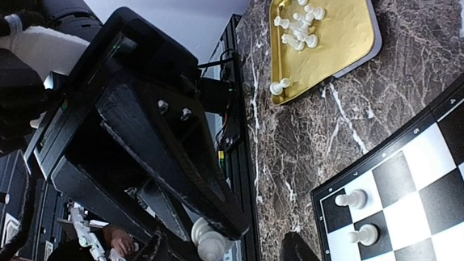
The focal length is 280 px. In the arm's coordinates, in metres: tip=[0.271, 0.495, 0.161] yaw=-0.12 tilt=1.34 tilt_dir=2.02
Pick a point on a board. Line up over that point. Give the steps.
Board: at (424, 179)
Spot straight below the gripper: (413, 226)
Offset right in the image ≈ 0.015 m
Offset up in the image ≈ 0.028 m
Image right, in the arm's axes = (cos(yaw), sin(yaw)) = (cos(-0.12), sin(-0.12)) = (0.993, -0.120)
Image up, in the arm's axes = (-sin(yaw), cos(yaw)) = (0.120, 0.993)
Move = offset right × image right + offset up × image up = 0.015 × (0.993, -0.120) + 0.028 × (0.120, 0.993) = (0.018, 0.026) m
New position = tip + move = (0.271, 0.495) + (0.018, 0.026) = (0.289, 0.521) m
Distance to move = √(0.018² + 0.026²) = 0.032 m
Lined up already (within 0.02 m)? 0.032 ≥ 0.02, so no
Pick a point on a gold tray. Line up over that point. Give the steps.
Gold tray: at (348, 31)
Spot straight below the gripper: (413, 226)
Offset right in the image ≈ -0.023 m
Offset up in the image ≈ 0.191 m
Image right, in the arm's axes = (cos(yaw), sin(yaw)) = (cos(-0.12), sin(-0.12)) = (0.993, -0.120)
Image up, in the arm's axes = (-sin(yaw), cos(yaw)) = (0.120, 0.993)
Move = offset right × image right + offset up × image up = -0.023 × (0.993, -0.120) + 0.191 × (0.120, 0.993) = (0.000, 0.192) m
New position = tip + move = (0.271, 0.495) + (0.000, 0.192) = (0.271, 0.687) m
Distance to move = √(0.000² + 0.192²) = 0.192 m
Lined up already (within 0.02 m)? 0.192 ≥ 0.02, so no
